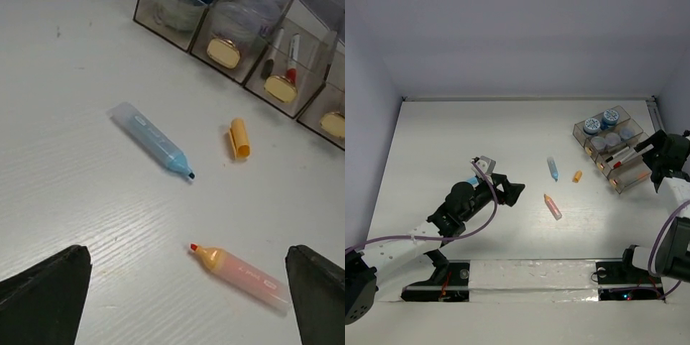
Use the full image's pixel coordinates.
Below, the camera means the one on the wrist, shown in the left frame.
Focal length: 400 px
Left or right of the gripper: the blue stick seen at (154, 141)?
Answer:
left
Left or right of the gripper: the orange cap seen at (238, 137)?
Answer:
right
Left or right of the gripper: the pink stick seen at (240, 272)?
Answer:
right
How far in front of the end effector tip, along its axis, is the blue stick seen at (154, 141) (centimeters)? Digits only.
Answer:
20.6
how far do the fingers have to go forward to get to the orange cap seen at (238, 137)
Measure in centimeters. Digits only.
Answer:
24.1
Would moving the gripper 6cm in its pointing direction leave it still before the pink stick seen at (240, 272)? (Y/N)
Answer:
Y.
